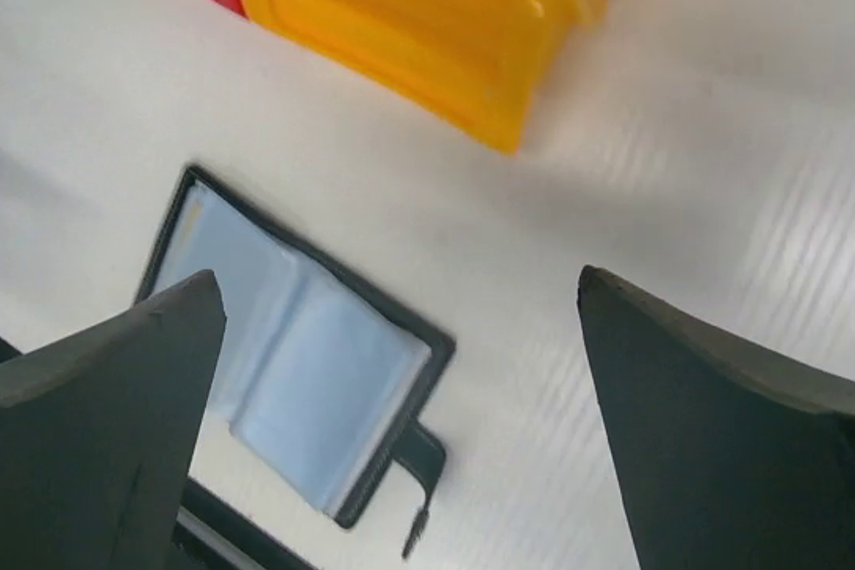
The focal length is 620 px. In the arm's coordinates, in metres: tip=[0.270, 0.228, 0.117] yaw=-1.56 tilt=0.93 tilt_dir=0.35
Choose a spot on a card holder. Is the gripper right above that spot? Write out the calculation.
Card holder: pixel (331, 369)
Going straight down, the gripper lands at: (508, 246)
Error right in the picture ≈ -0.073 m
Error up in the picture ≈ -0.054 m
Picture right, in the arm's axes = (cos(yaw), sin(yaw)) = (cos(-1.56), sin(-1.56)) = (0.011, -1.000)
Picture up, in the arm's axes = (-sin(yaw), cos(yaw)) = (1.000, 0.011)
Move = error right * picture right + error up * picture up = -0.073 * (0.011, -1.000) + (-0.054) * (1.000, 0.011) = (-0.055, 0.072) m
New position = tip + move = (0.270, 0.228) + (-0.055, 0.072) = (0.215, 0.300) m
Distance to move = sqrt((-0.055)^2 + 0.072^2) = 0.091 m
Lined up (within 0.02 m)? 0.091 >= 0.02, so no
